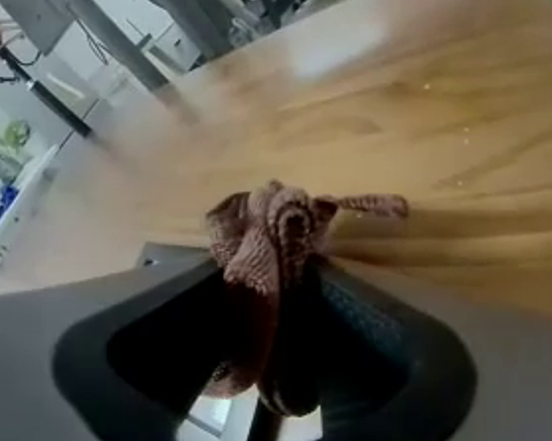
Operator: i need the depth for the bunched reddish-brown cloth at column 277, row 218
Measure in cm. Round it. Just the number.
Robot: 10
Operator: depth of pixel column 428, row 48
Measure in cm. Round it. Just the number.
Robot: 19
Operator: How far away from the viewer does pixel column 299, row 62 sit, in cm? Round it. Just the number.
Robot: 29
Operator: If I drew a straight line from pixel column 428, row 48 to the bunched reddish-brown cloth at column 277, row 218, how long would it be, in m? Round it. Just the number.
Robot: 0.20
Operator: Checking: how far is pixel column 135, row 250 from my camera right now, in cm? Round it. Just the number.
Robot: 30
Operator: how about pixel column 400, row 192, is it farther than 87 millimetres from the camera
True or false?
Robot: true
